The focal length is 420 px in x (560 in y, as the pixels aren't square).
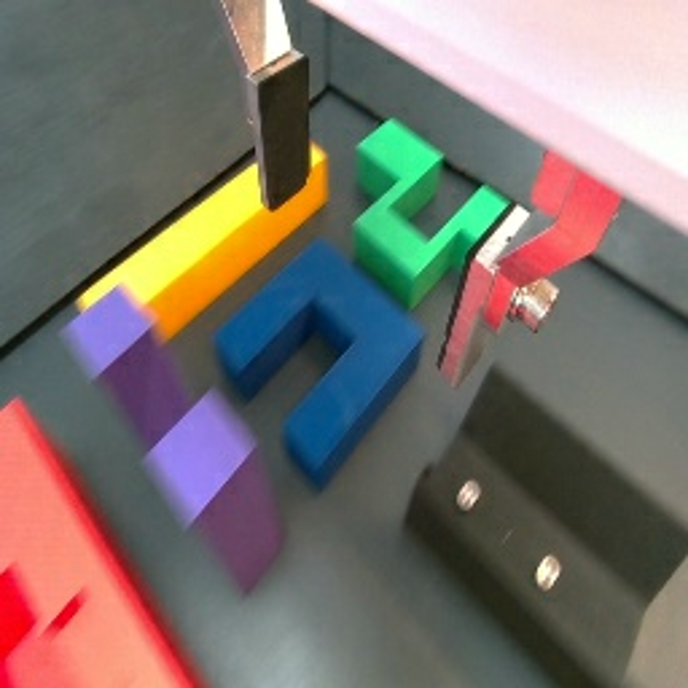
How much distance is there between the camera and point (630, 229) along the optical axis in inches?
12.56

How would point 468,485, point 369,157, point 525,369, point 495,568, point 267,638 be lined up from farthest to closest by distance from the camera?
point 369,157, point 525,369, point 468,485, point 267,638, point 495,568

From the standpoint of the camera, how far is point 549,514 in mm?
244

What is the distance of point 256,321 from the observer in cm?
28.1

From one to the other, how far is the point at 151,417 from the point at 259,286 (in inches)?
5.42

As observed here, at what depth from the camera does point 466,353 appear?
5.15 inches

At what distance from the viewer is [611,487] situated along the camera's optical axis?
0.745 feet

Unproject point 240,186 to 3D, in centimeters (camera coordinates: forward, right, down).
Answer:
(33.1, -7.5, -9.5)

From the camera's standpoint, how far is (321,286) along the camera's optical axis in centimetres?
29.3

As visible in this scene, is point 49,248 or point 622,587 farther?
point 49,248

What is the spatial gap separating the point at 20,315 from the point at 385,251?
0.270 metres

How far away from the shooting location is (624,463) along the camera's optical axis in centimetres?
26.6

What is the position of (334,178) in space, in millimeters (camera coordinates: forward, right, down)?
(392, -1, -118)

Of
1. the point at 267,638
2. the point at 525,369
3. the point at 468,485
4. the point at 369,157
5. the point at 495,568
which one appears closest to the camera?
the point at 495,568

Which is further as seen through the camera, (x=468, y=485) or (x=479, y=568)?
(x=468, y=485)

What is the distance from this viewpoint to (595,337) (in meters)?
0.310

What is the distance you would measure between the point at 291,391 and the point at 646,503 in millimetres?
211

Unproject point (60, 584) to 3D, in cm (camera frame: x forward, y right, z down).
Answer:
(18.5, -12.2, 7.9)

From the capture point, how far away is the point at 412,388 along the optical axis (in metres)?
0.292

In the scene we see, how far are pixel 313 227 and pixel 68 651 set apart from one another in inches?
10.72

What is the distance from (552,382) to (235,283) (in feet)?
0.796

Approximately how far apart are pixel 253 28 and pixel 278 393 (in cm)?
19.3

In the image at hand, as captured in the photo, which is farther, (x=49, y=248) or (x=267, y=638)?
(x=49, y=248)
